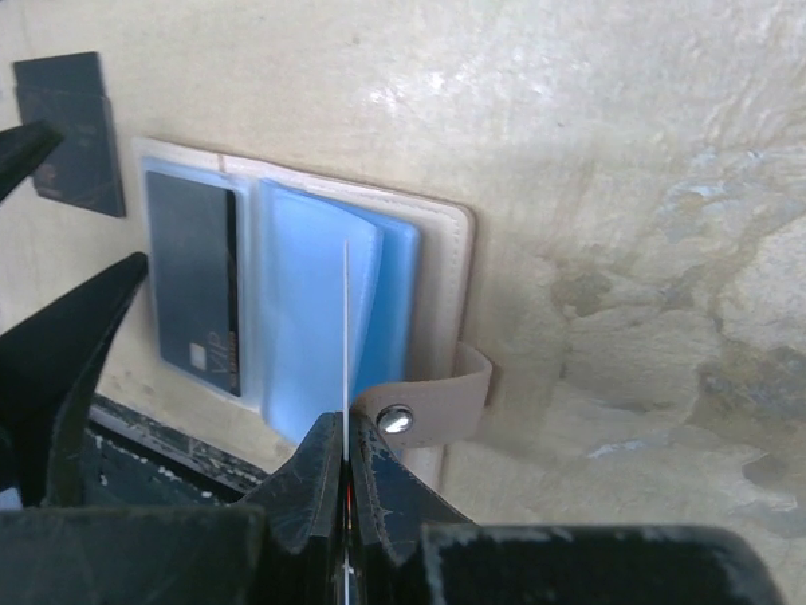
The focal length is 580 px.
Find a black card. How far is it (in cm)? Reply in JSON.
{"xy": [62, 99], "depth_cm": 27.3}
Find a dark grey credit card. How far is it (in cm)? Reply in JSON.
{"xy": [192, 208], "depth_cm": 22.4}
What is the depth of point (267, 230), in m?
0.203
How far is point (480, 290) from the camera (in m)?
0.166
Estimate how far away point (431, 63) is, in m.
0.154
